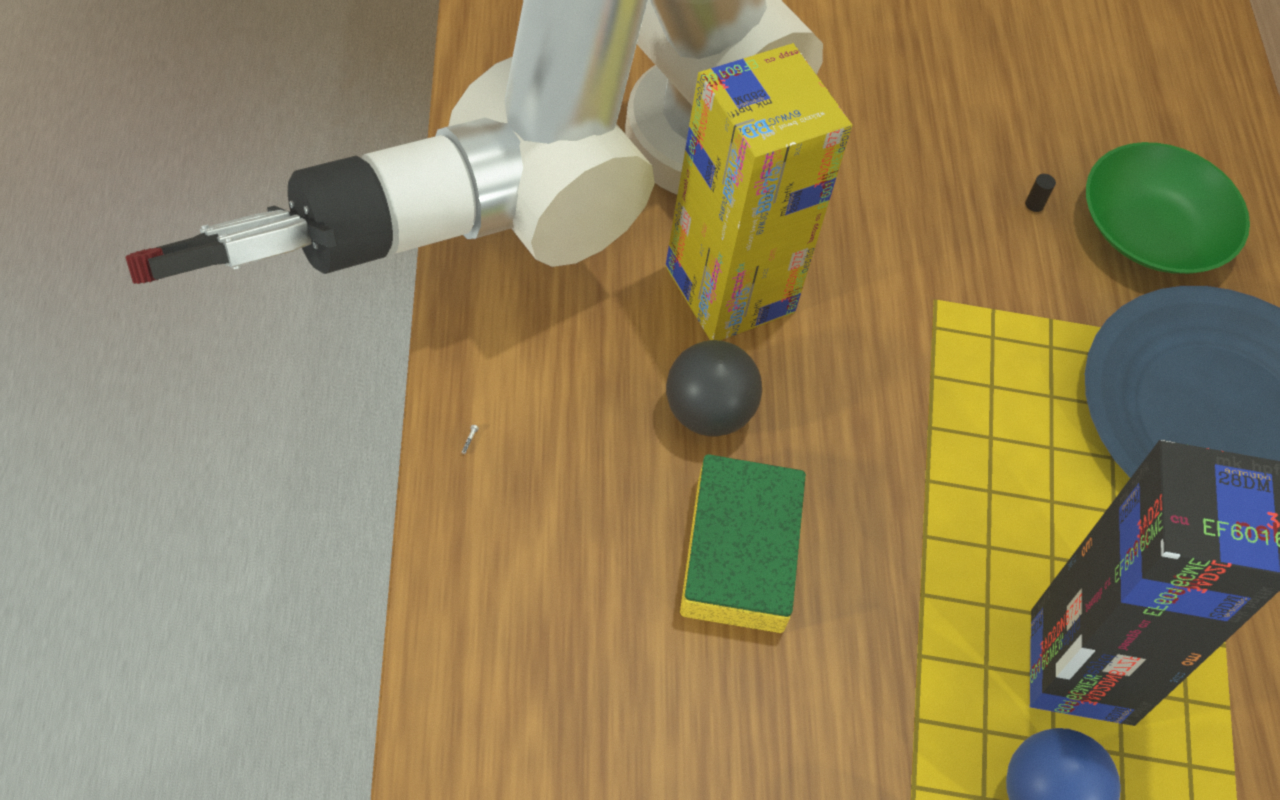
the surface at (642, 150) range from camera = 116 centimeters.
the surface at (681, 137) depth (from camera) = 116 centimeters.
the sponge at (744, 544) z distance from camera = 98 centimeters.
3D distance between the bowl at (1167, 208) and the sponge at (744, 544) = 49 centimeters.
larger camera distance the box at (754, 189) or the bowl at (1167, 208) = The bowl.
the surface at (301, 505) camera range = 186 centimeters.
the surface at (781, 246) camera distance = 103 centimeters.
